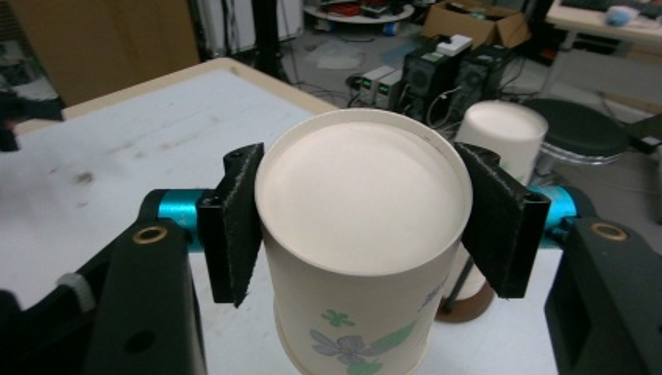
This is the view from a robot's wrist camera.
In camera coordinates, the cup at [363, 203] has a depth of 8.7 centimetres.
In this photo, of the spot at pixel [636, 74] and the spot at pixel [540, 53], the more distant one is the spot at pixel [540, 53].
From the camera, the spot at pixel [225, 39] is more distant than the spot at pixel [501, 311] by 98.5 centimetres.
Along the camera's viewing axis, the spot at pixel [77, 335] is 5.8 centimetres out.
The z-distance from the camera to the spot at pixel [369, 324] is 8.7 centimetres.
